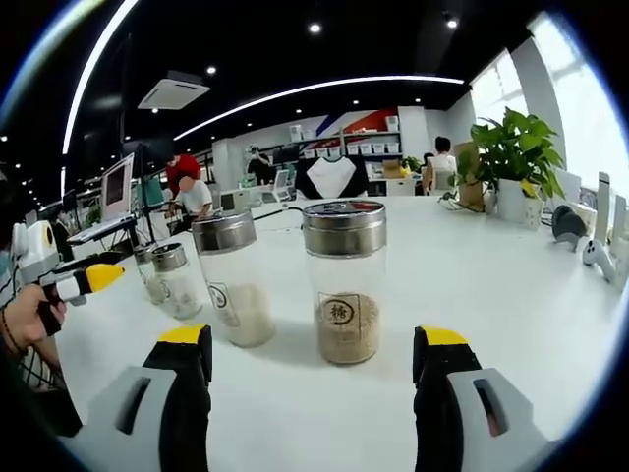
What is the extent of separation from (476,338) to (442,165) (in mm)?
2494

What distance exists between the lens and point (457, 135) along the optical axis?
3.431m

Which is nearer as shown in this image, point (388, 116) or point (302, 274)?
point (302, 274)

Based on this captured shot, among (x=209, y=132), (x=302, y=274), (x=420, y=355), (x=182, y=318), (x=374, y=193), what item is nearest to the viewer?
(x=420, y=355)

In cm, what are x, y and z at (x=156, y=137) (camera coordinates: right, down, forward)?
(-156.0, -98.8, 146.5)

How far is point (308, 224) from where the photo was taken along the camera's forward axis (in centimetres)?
11.9

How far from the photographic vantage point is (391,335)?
16.6 centimetres

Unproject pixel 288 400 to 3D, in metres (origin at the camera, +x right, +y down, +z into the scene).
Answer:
(-0.017, 0.118, 0.113)

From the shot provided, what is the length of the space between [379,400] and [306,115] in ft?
18.860

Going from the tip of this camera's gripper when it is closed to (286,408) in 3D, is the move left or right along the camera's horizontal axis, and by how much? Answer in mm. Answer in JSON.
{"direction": "left", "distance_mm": 29}

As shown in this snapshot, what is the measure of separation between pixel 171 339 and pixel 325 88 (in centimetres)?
501.2

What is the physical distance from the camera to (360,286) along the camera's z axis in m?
0.120

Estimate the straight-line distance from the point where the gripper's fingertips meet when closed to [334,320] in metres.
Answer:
0.004

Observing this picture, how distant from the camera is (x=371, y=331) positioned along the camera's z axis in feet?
0.440

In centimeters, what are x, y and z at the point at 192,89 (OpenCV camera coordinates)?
(-176.6, -214.0, 209.4)

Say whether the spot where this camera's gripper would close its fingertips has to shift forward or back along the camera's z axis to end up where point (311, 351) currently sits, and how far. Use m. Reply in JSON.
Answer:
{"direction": "forward", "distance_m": 0.034}

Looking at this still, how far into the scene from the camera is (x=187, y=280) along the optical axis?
0.210 meters

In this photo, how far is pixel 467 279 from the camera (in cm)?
22.2

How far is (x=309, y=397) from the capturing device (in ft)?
0.377

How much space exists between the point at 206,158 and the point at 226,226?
21.421 ft

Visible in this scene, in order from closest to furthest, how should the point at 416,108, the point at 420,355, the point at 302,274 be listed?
the point at 420,355 < the point at 302,274 < the point at 416,108

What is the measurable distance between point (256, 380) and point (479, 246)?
423 mm

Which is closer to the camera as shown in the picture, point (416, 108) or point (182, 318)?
point (182, 318)

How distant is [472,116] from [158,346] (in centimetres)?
468.0

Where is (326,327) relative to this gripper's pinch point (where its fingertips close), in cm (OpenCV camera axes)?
(-0.1, 0.9, 0.8)

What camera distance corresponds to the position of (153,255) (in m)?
0.188

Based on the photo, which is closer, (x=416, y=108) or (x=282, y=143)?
(x=416, y=108)
